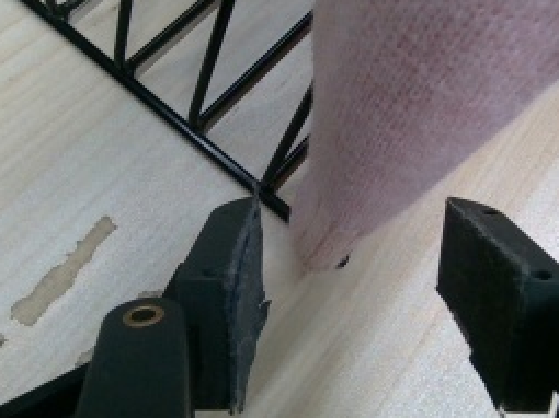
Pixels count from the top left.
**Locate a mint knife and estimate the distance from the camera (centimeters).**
I'd need a view that shows the mint knife, and this one doesn't.

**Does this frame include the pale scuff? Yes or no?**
Yes.

